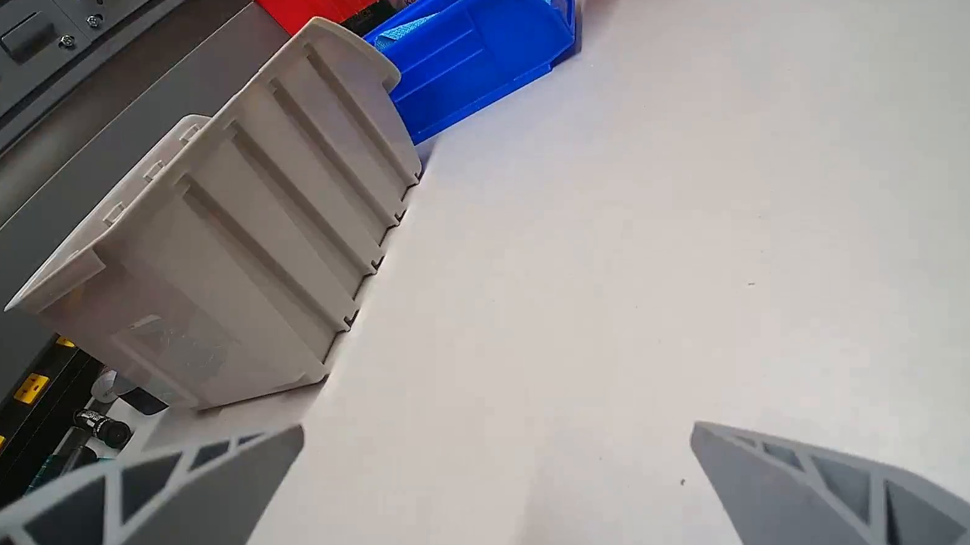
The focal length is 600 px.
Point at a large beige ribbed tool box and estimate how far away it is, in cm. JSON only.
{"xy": [213, 275], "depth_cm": 26.2}
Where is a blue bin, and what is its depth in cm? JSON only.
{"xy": [486, 33], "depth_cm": 39.4}
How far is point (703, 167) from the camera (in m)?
0.250
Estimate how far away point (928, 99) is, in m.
0.201
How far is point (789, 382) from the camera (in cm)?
16.2
